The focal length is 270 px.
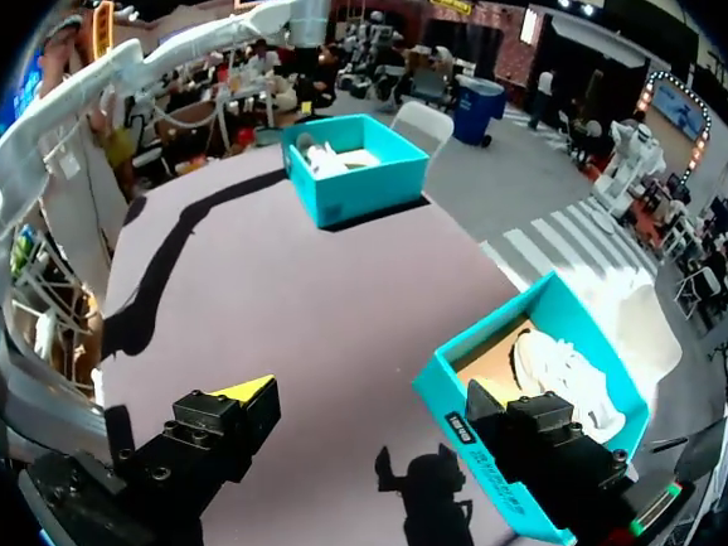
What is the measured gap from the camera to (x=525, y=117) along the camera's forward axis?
4.712 metres

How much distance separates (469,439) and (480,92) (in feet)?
11.030

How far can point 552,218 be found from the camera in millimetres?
2083

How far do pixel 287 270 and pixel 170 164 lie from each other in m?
2.546

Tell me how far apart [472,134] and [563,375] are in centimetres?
334.2

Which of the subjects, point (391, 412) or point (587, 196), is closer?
point (391, 412)

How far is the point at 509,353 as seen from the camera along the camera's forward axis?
43.8cm

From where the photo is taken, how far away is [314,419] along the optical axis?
367 millimetres

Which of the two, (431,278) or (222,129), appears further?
(222,129)

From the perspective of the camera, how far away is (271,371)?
1.356 ft

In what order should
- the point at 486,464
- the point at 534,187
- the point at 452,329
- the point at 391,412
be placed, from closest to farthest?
the point at 486,464
the point at 391,412
the point at 452,329
the point at 534,187

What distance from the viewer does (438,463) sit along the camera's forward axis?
0.324 metres

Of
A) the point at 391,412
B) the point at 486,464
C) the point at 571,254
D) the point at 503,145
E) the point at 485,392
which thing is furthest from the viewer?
the point at 503,145

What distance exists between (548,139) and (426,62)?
282.9cm

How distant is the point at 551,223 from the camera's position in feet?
6.645

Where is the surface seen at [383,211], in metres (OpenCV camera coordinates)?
(0.050, -0.162, 0.682)

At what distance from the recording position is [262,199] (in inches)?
27.82

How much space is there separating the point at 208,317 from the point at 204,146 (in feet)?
7.932

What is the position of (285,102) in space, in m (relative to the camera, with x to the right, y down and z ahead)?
(-0.855, -1.827, 2.336)

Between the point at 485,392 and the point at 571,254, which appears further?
the point at 571,254

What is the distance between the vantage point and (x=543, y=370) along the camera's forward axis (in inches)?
13.72

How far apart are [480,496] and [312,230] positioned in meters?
0.653

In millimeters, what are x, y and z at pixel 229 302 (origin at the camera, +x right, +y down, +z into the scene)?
(-276, 57, 494)
